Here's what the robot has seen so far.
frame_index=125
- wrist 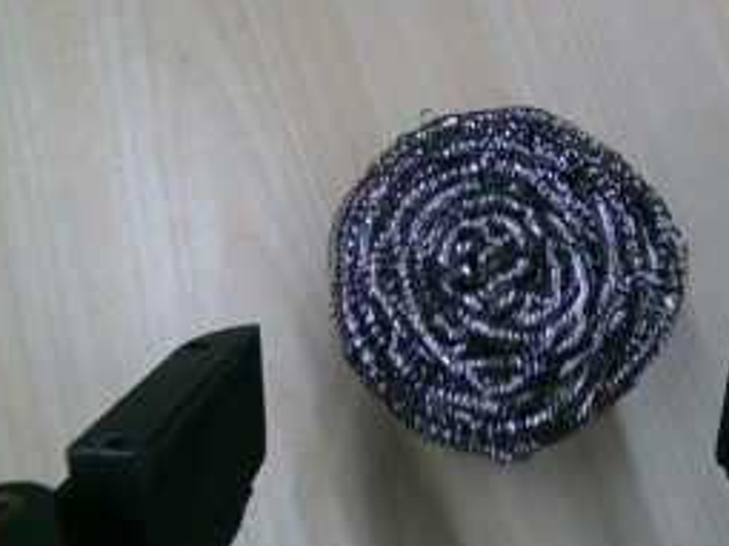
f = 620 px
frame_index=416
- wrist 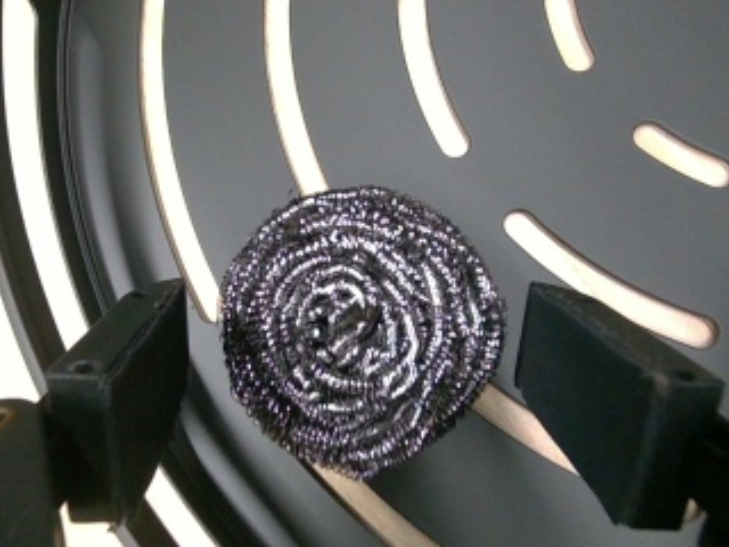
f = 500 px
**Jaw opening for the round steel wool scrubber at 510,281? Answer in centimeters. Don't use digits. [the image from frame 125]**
Five centimetres

